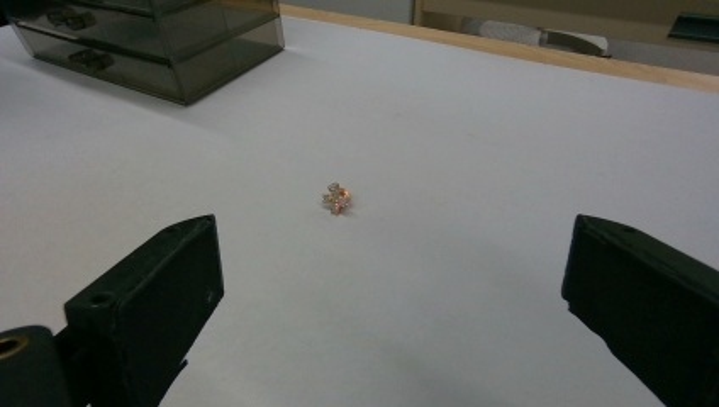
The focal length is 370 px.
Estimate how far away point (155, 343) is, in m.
0.07
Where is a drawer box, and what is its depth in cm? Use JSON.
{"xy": [153, 43], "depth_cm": 27.2}
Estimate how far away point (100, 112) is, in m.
0.30
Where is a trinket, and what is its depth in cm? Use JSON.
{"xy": [338, 197], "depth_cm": 20.7}
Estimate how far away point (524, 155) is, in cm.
24.3
